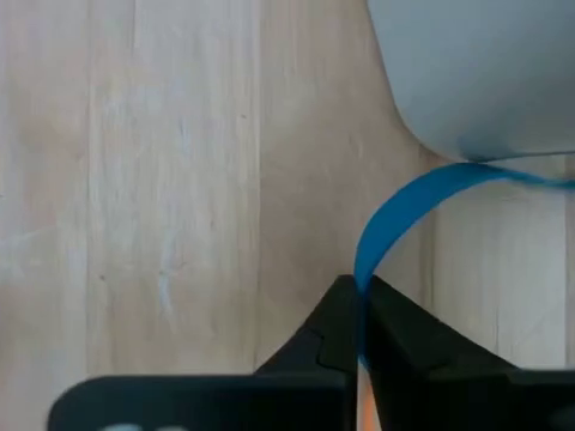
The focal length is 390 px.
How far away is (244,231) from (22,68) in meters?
0.071

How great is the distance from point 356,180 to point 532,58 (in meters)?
0.054

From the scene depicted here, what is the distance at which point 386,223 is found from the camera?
0.106 meters

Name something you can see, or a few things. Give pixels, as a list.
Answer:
- blue rubber band (411,206)

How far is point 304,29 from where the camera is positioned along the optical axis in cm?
10.8

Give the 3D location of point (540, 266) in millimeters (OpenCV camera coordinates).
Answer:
(75, 15, 108)

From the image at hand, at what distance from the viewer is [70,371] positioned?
0.341 ft

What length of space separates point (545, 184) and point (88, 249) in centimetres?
12.9

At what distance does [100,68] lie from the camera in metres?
0.106

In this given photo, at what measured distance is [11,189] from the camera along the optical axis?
105 millimetres

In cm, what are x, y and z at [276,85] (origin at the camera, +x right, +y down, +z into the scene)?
(-0.3, -3.6, 10.7)

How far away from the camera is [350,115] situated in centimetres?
10.7

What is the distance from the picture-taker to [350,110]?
0.107 m

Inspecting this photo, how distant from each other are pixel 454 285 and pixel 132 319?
8.9 cm

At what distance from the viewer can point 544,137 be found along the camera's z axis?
0.073 metres
